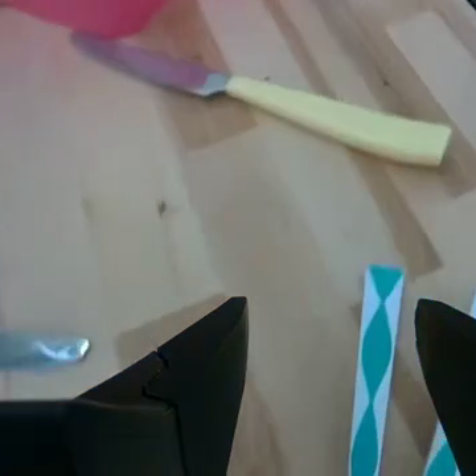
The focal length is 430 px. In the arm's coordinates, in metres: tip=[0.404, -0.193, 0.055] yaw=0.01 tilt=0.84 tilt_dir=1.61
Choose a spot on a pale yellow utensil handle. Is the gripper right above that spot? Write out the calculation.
Pale yellow utensil handle: pixel (407, 140)
Where the gripper would land: (325, 362)
Gap right in the picture ~ 0.040 m
Gap up in the picture ~ 0.095 m
Picture right, in the arm's axes = (cos(yaw), sin(yaw)) = (cos(0.01), sin(0.01)) = (1.000, 0.010)
Picture up, in the arm's axes = (-sin(yaw), cos(yaw)) = (-0.010, 1.000)
Move = gap right * picture right + gap up * picture up = 0.040 * (1.000, 0.010) + 0.095 * (-0.010, 1.000) = (0.039, 0.095) m
Goal = tip + move = (0.404, -0.193) + (0.039, 0.095) = (0.443, -0.098) m
Distance to move = sqrt(0.039**2 + 0.095**2) = 0.103 m
Lined up (within 0.02 m)? 0.103 >= 0.02, so no
